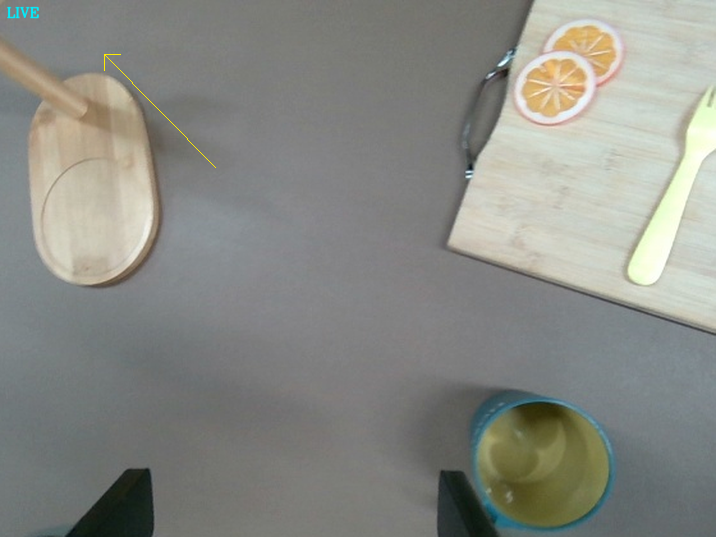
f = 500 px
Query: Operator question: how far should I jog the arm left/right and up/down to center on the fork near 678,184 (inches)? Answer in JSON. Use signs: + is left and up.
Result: {"left_in": -10.7, "up_in": 5.5}
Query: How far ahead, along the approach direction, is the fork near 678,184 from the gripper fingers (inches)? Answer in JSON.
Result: {"value_in": 8.5}
